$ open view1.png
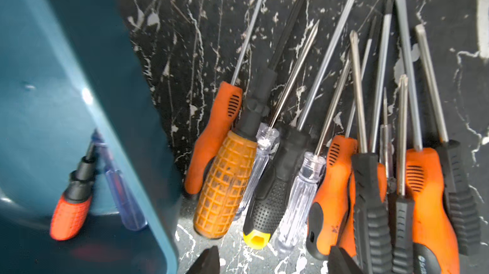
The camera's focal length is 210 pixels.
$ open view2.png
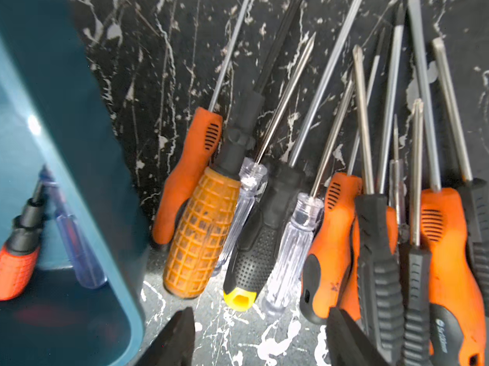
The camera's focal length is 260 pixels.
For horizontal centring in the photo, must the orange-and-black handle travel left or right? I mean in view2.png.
right

